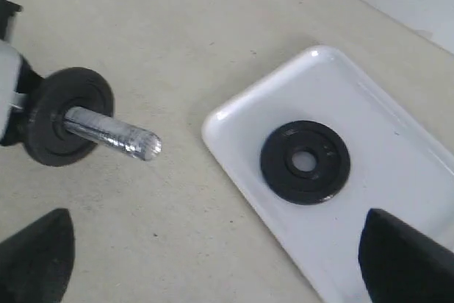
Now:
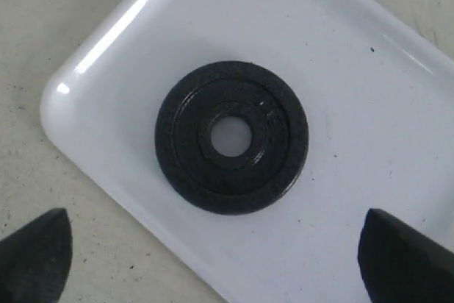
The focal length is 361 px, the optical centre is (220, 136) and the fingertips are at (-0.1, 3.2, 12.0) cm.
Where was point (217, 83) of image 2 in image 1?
[301, 131]
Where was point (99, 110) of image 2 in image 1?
[232, 133]
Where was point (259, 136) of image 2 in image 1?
[321, 164]
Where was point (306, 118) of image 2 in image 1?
[350, 160]
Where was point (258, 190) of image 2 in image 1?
[315, 192]
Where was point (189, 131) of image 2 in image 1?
[280, 152]
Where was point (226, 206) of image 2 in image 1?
[294, 196]
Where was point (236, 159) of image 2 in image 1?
[305, 173]
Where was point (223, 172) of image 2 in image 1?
[296, 178]
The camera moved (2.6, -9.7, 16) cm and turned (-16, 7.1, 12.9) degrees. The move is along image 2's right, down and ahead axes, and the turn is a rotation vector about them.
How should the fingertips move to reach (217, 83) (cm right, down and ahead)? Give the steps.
Match in image 1: (301, 131)
Lens distortion: small
Corrected for the turn = (301, 131) rotated by (16, -7.1, -12.9) degrees = (243, 15)
Disparity in y = 15 - 83 = -68 px
Pixels from centre = 15 - 136 = -121 px
Depth = (focal length × move down - pixels from centre × move ahead) / disparity = (361 × (-9.7) - (-121) × 16) / (-68) = (-3501.7 - (-1936)) / (-68) = -1565.7 / (-68) = 23.0 cm
Right of the camera = (x - centre x) × depth / focal length = (217 - 220) × 23.0 / 361 = -0.2 cm
Down from the camera = (y - centre y) × depth / focal length = (83 - 136) × 23.0 / 361 = -3.4 cm
Offset = (right, down, depth) - fingertips = (-0.2, -3.4, 23.0) - (-0.1, 3.2, 12.0) = (-0.1, -6.6, 11.0) cm
Between the fingers? no
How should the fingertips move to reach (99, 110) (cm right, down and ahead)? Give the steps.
Match in image 1: (232, 133)
Lens distortion: small
Corrected for the turn = (232, 133) rotated by (16, -7.1, -12.9) degrees = (174, 32)
Disparity in y = 32 - 110 = -78 px
Pixels from centre = 32 - 136 = -104 px
Depth = (focal length × move down - pixels from centre × move ahead) / disparity = (361 × (-9.7) - (-104) × 16) / (-78) = (-3501.7 - (-1664)) / (-78) = -1837.7 / (-78) = 23.6 cm
Right of the camera = (x - centre x) × depth / focal length = (99 - 220) × 23.6 / 361 = -7.9 cm
Down from the camera = (y - centre y) × depth / focal length = (110 - 136) × 23.6 / 361 = -1.7 cm
Offset = (right, down, depth) - fingertips = (-7.9, -1.7, 23.6) - (-0.1, 3.2, 12.0) = (-7.8, -4.9, 11.6) cm
Between the fingers? no
